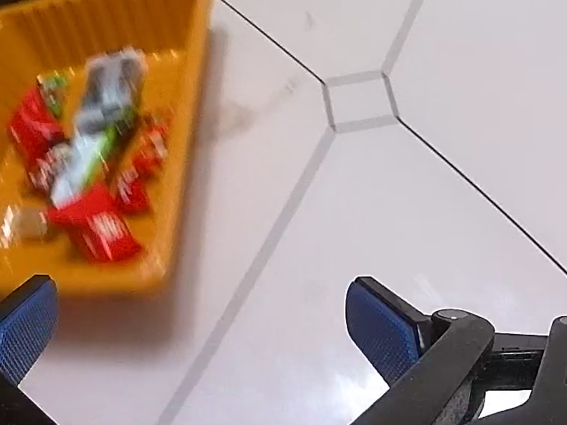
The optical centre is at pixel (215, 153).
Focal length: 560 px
Please provide the camera-relative position of the red snack packet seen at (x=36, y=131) as an (x, y, z) triple in cm, using the convention x right, y down, z forward. -> (-12.6, -1.5, 40.6)
